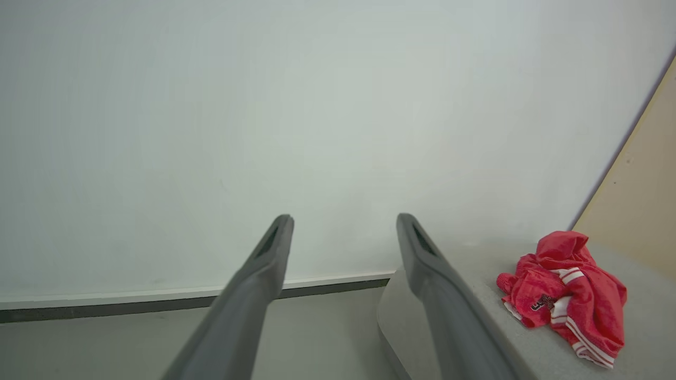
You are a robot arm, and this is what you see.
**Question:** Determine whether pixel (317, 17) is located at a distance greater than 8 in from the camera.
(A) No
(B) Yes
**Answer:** B

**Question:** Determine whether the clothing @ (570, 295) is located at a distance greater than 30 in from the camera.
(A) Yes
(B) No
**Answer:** B

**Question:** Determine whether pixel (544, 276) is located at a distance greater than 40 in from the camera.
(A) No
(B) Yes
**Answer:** A

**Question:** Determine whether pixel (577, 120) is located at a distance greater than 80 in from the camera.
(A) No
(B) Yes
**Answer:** A

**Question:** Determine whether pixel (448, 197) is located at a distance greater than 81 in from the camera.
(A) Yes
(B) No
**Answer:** B

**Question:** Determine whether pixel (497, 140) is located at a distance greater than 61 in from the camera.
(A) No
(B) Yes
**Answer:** A

